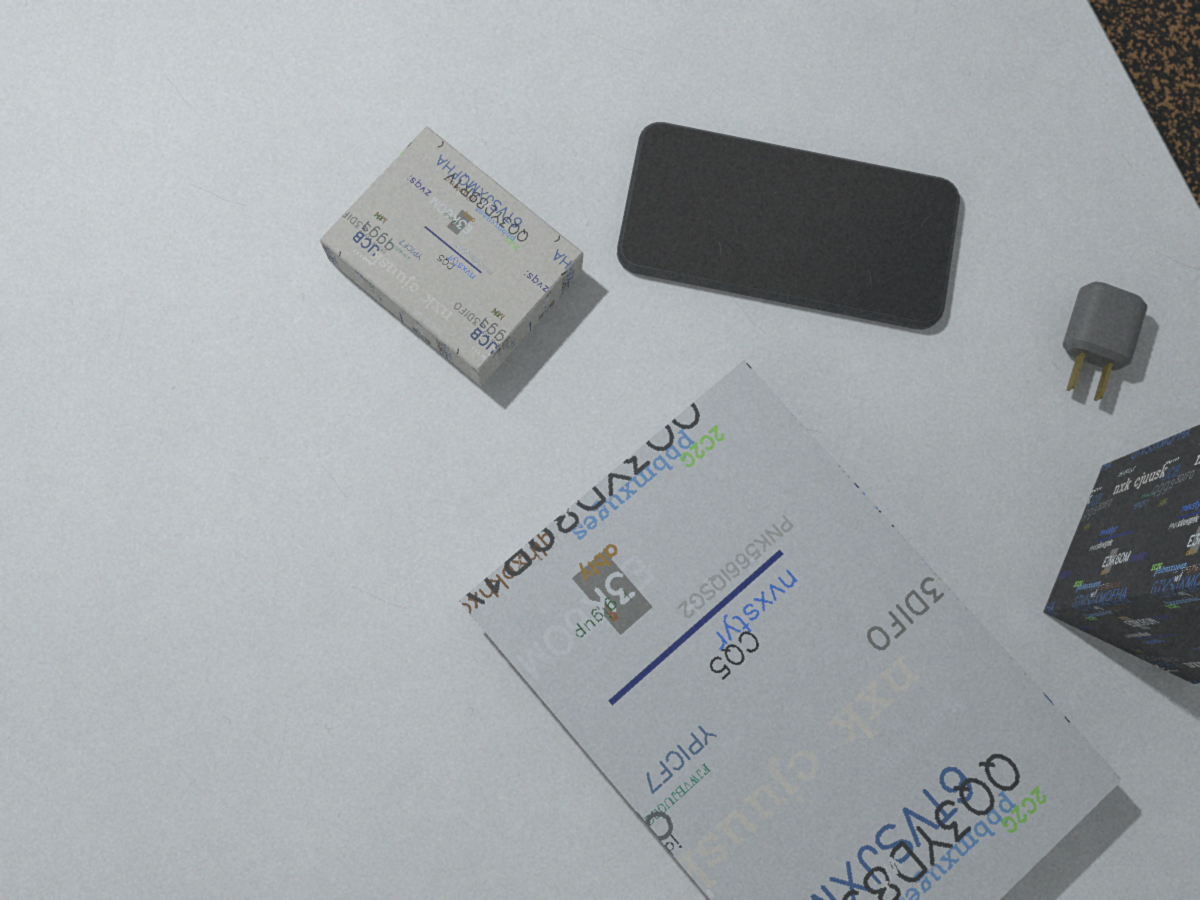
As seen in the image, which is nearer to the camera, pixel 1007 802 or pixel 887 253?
pixel 1007 802

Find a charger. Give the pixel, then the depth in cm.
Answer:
(1103,330), 55.8 cm

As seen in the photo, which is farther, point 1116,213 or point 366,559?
point 1116,213

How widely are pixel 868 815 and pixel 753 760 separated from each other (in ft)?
0.16

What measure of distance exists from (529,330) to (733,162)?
11.9 centimetres

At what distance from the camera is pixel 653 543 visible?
52.6 centimetres

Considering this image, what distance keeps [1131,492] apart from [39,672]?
0.45 metres

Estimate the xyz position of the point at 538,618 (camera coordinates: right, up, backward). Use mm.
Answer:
(-25, -68, -518)

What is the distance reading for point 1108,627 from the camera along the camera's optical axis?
525 mm

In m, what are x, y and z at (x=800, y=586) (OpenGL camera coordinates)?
(0.082, -0.056, -0.525)

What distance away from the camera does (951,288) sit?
578 mm

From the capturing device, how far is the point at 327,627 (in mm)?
537

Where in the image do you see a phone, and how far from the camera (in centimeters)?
(789, 225), 57.2 centimeters

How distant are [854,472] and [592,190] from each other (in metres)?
0.17

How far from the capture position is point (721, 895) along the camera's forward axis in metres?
0.50

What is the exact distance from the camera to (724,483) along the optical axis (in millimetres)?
532

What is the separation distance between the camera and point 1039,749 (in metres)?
0.52

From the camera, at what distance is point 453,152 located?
55.1 centimetres
